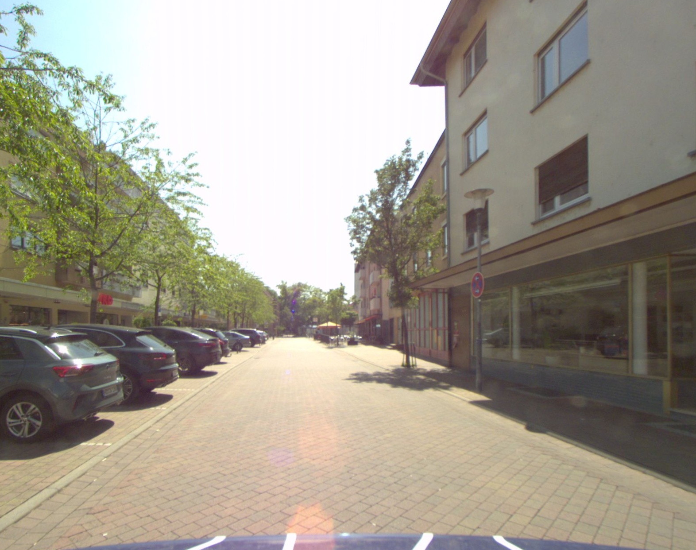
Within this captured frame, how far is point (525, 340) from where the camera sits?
14.3 m

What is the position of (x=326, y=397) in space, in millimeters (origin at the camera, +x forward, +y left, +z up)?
(9191, 561, -2904)

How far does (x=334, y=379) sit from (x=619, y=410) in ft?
23.6

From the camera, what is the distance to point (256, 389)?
10629 mm

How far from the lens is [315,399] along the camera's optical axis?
29.4 feet

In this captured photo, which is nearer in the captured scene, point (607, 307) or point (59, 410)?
point (59, 410)

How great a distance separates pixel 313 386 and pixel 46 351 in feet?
23.1

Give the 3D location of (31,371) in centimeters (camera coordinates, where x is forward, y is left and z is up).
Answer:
(469, 422, -126)

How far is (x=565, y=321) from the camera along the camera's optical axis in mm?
15965

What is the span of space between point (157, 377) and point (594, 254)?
30.3ft

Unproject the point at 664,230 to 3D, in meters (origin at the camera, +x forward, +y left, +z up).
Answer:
(7.18, -4.79, 0.61)

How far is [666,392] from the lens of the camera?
7.31 metres

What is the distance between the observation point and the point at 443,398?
9.77m

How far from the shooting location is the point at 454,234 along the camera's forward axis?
52.7 ft

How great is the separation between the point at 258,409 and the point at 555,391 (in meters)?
6.93

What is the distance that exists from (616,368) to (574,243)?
383 centimetres

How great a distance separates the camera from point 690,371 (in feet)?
41.4

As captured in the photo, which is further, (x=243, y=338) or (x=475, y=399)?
(x=243, y=338)

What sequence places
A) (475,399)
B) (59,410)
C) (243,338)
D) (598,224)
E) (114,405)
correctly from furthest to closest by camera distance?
(243,338), (475,399), (598,224), (114,405), (59,410)

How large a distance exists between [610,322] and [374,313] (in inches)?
1350

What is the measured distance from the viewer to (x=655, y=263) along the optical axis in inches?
304

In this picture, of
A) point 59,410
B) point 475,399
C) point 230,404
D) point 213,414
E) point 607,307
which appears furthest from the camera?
point 607,307

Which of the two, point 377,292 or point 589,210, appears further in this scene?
point 377,292
